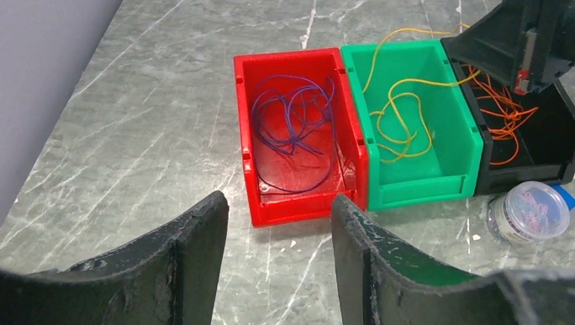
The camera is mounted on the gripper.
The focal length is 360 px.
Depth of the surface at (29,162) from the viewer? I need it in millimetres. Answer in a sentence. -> The surface at (29,162) lies at roughly 430 millimetres from the camera.
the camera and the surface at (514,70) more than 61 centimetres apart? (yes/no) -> No
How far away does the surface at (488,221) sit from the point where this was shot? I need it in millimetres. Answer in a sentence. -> In this image, the depth of the surface at (488,221) is roughly 407 millimetres.
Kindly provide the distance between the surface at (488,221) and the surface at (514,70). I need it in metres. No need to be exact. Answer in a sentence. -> In the real scene, the surface at (488,221) and the surface at (514,70) are separated by 0.20 metres, point to point.
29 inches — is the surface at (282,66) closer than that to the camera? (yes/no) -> Yes
